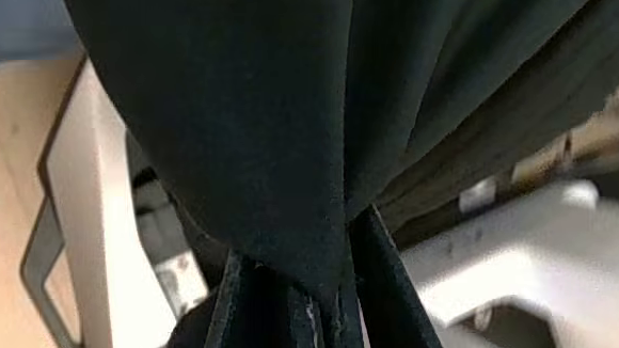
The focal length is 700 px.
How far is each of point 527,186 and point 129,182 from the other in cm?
41.2

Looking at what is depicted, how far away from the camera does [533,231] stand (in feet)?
1.177

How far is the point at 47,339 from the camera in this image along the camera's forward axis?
961mm

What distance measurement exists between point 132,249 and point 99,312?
79 mm

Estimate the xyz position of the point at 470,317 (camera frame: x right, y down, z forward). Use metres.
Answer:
(0.087, 0.080, 0.390)

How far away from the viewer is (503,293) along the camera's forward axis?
36.5cm

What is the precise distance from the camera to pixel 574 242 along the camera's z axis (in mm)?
330

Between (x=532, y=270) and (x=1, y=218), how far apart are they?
73.4cm

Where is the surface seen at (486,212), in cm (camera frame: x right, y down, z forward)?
(9.6, 2.2, 39.4)

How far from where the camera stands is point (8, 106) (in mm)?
832

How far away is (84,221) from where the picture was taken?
680 millimetres

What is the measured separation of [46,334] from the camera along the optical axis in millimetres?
955

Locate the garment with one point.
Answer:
[244,13]

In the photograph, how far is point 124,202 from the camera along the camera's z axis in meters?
0.685

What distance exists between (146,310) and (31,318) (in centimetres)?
29.7
